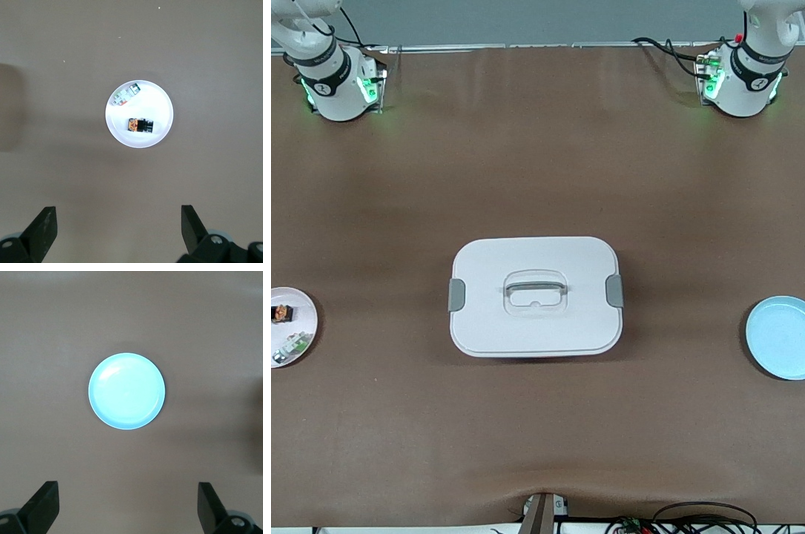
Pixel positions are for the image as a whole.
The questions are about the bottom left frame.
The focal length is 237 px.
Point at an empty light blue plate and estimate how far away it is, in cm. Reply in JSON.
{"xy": [126, 392], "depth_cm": 58.4}
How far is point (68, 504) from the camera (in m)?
0.621
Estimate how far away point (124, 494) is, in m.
0.619
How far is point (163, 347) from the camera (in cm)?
58.0
